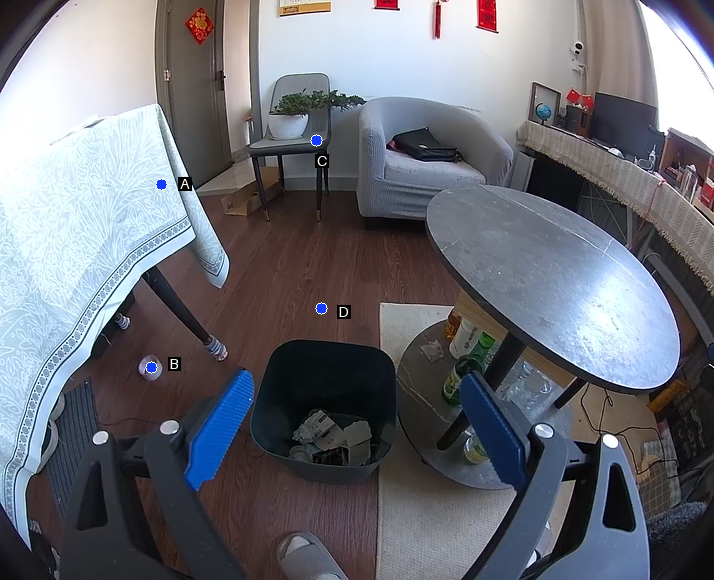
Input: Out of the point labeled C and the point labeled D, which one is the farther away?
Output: the point labeled C
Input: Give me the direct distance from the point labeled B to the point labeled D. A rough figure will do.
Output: 64 centimeters
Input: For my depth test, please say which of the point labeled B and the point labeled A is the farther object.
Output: the point labeled B
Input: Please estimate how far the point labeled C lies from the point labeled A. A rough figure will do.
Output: 103 centimeters
